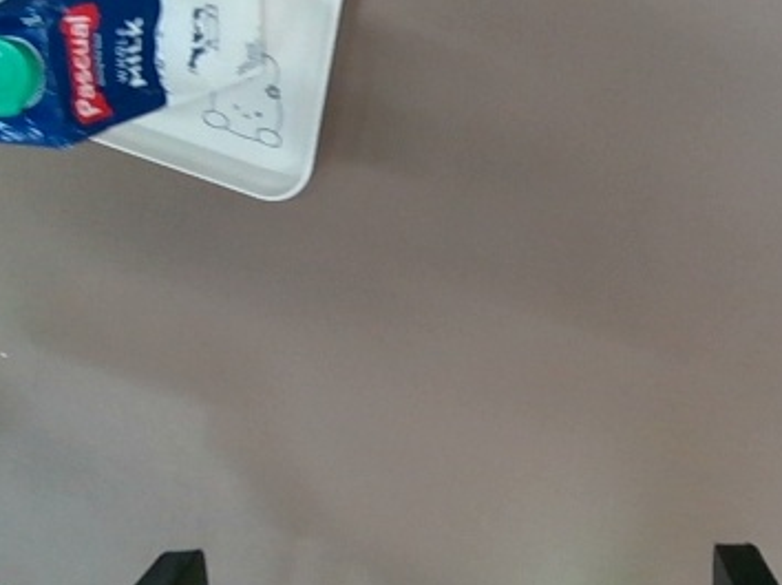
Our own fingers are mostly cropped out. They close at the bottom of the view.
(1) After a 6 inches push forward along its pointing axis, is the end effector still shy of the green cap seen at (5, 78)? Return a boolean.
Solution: True
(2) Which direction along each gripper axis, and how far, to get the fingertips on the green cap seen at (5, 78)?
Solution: Left 8.7 inches / up 4.4 inches / forward 9.5 inches
